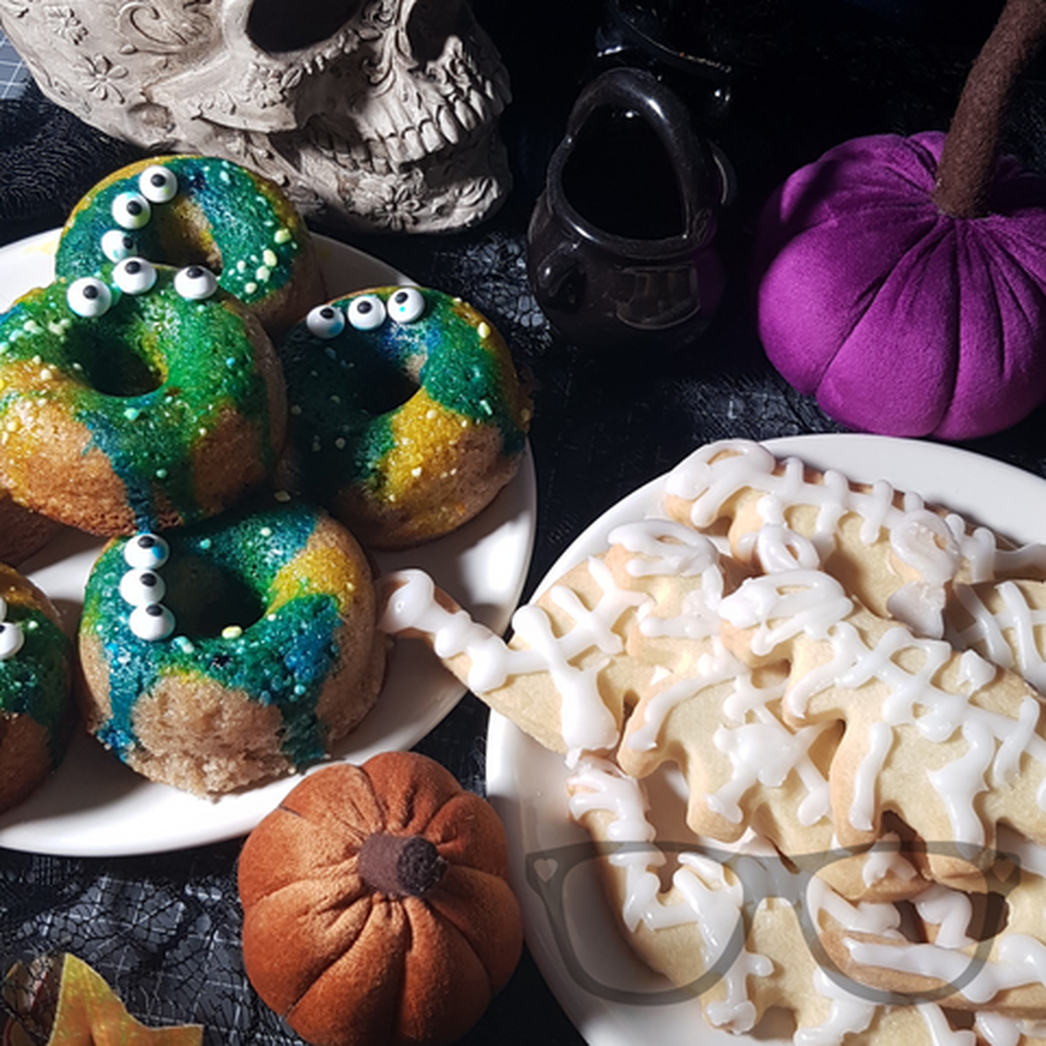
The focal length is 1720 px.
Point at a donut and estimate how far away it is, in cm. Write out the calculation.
Position in the image: (229, 646)
Opposite edges: (83, 711), (371, 585)
Size in the image = √((371 − 83)² + (711 − 585)²) = 314 px
Actual size ≈ 8.3 cm
Depth = focal length × actual size / size in the image = 1720 × 8.3 / 314 = 45.5 cm
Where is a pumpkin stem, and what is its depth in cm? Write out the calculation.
Position in the image: (399, 864)
Opposite edges: (358, 857), (445, 870)
Size in the image = √((445 − 358)² + (870 − 857)²) = 88 px
Actual size ≈ 2.1 cm
Depth = focal length × actual size / size in the image = 1720 × 2.1 / 88 = 41.0 cm
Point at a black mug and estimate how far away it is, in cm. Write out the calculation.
Position in the image: (628, 221)
Opposite edges: (624, 347), (635, 70)
Size in the image = √((635 − 624)² + (347 − 70)²) = 277 px
Actual size ≈ 8.4 cm
Depth = focal length × actual size / size in the image = 1720 × 8.4 / 277 = 52.2 cm
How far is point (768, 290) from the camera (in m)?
0.542
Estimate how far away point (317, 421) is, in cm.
48.9
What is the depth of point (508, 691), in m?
0.458
